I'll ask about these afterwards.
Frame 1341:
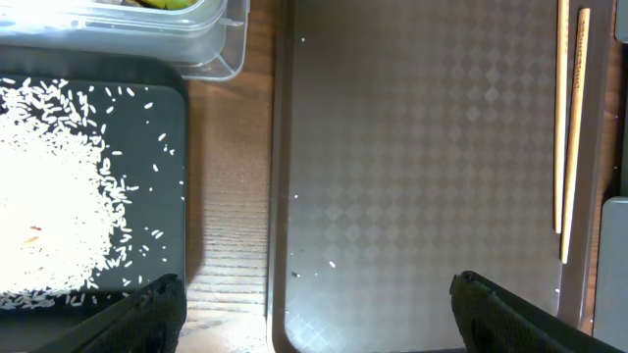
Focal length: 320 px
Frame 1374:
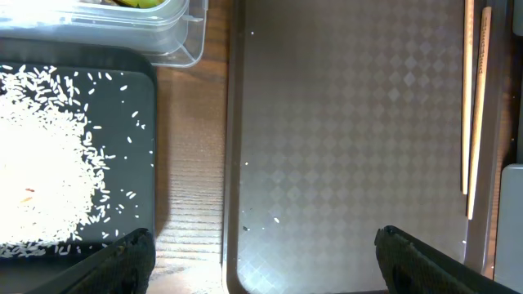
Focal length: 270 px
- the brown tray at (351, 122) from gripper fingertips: 21 centimeters
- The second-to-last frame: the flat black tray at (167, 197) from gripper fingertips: 19 centimeters
